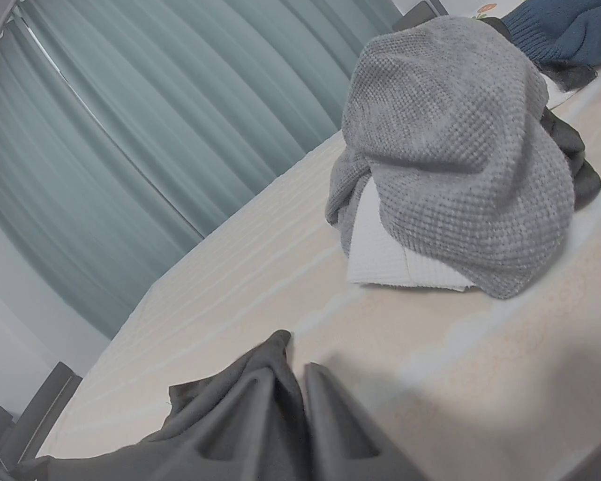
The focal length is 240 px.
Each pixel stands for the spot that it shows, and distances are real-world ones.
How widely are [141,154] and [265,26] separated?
3.345 ft

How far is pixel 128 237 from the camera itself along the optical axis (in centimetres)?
144.1

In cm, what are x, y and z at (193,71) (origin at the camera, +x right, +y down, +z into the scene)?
(-56.7, -92.7, 108.2)

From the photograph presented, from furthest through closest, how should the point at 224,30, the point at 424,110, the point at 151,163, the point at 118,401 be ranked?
the point at 151,163
the point at 224,30
the point at 118,401
the point at 424,110

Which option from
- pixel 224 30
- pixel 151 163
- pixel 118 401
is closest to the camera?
pixel 118 401

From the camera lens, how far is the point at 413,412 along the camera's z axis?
0.279 ft

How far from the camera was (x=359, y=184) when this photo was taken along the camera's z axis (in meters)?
0.204

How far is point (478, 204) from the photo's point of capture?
77 millimetres

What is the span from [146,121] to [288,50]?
2.938 feet

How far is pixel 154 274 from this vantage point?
155.3 cm

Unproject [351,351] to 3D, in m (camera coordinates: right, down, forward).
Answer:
(0.031, 0.064, 0.133)

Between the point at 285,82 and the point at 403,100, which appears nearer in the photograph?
the point at 403,100

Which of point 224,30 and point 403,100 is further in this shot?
point 224,30

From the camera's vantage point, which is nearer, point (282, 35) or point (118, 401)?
point (118, 401)

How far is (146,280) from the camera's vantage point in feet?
5.179

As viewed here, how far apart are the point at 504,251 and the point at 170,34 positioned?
5.417 feet

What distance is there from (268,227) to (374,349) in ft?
1.247

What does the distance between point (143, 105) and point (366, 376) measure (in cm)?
162.1

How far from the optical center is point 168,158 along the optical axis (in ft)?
4.125

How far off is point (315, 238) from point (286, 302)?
3.84 inches

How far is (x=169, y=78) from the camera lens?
108.2 centimetres

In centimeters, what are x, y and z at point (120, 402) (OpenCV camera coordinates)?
(-28.5, 26.2, 28.0)

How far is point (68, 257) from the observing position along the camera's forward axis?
1452 mm
